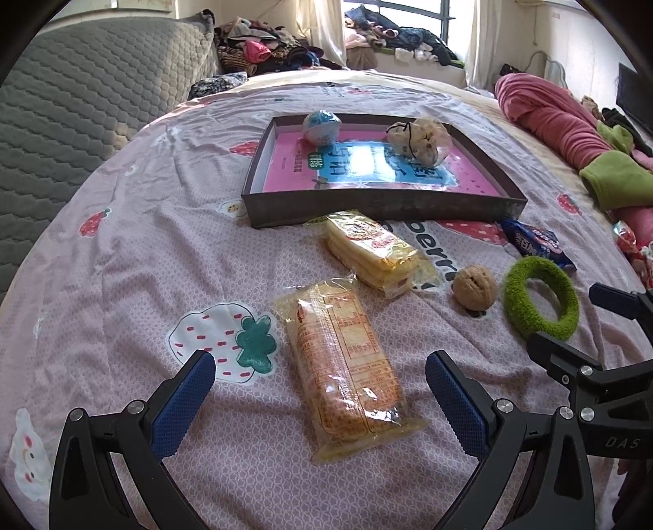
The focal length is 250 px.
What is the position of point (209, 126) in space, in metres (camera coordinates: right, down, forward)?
(-0.230, -0.310, 0.408)

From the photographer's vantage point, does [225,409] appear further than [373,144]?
No

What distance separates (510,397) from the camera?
10.6 cm

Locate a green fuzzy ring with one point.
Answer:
(540, 304)

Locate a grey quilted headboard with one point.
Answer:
[82,114]

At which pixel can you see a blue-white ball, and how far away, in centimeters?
(320, 127), 26.9 centimeters

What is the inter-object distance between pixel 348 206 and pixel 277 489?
21.1 centimetres

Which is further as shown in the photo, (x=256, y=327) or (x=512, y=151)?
(x=512, y=151)

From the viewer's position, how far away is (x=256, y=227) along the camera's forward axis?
219 millimetres

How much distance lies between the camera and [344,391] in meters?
0.10

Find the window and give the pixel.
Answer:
(418,14)

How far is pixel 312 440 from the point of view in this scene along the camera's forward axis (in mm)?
109

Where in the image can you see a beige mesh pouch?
(418,136)

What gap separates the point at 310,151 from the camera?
12.12 inches

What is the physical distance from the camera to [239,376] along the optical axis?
0.13 meters

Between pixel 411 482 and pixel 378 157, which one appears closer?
pixel 411 482

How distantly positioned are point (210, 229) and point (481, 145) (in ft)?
1.58

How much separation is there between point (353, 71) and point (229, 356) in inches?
62.45

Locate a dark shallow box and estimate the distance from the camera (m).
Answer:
[367,203], 0.211 m

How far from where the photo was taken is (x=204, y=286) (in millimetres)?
172

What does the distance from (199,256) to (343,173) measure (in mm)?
180

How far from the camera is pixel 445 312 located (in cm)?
15.5

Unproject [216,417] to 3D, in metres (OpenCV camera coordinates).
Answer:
(-0.058, 0.076, 0.114)
